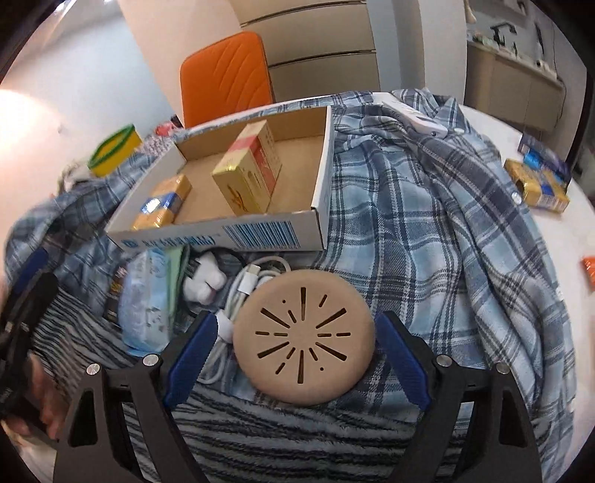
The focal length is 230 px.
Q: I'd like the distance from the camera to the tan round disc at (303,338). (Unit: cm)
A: 11.6cm.
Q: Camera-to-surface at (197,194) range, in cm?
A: 24.9cm.
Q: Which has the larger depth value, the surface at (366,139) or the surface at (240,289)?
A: The surface at (366,139).
